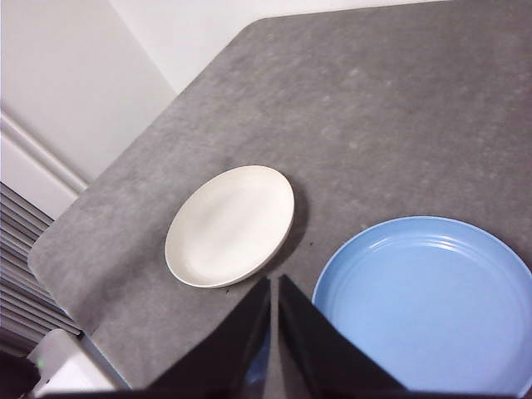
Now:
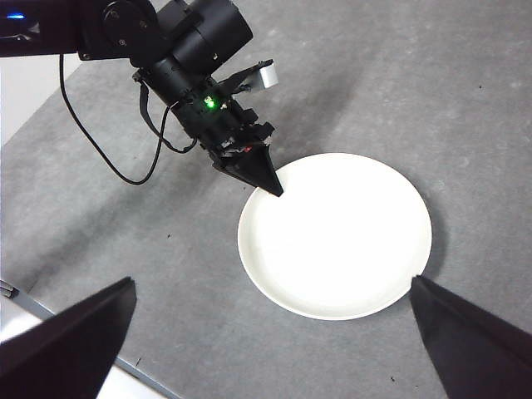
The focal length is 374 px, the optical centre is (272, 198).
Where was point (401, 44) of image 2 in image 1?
[507, 82]
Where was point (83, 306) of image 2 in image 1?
on the gripper
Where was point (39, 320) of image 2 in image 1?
[96, 367]
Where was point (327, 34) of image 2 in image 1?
[415, 72]
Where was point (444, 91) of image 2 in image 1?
out of view
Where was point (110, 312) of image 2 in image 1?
on the gripper
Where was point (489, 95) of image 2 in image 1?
out of view
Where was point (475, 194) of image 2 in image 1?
out of view
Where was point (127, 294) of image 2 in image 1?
on the gripper
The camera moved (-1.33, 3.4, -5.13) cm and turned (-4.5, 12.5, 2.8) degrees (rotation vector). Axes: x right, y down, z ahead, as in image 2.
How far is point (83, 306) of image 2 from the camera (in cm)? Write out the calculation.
In image 1: it moves with the camera, so can't triangulate
Estimated depth ~ 10.0 cm
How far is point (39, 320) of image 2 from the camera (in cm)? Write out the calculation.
In image 1: (96, 367)
Lens distortion: small
With the camera's turn undone = (96, 367) rotated by (4.5, -12.5, -2.8) degrees = (1, 364)
Parallax in y = 364 - 320 = 44 px
Pixels from centre = 364 - 198 = 166 px
Depth = (focal length * move down - pixels from centre * move ahead) / parallax = (374 * 3.4 - 166 * (-5.13)) / 44 = (1271.6 - (-851.58)) / 44 = 2123.18 / 44 = 48.3 cm
